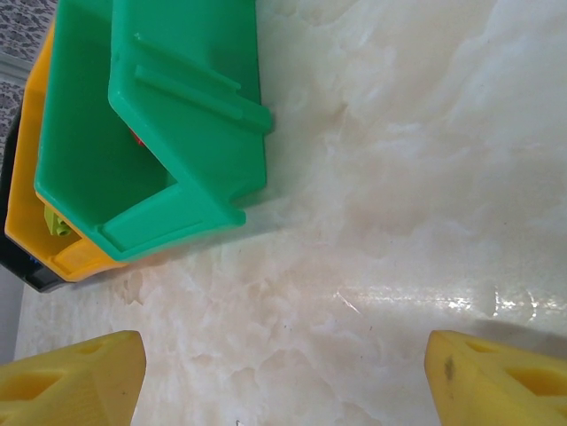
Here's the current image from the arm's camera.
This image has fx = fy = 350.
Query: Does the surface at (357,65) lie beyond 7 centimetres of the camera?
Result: yep
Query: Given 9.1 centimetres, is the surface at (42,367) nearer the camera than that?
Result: yep
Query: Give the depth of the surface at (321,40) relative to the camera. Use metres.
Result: 0.163 metres
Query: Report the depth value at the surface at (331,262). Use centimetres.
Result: 14.2 centimetres
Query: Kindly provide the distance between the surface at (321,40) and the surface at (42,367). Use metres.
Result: 0.161 metres
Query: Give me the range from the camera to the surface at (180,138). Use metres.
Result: 0.134 metres
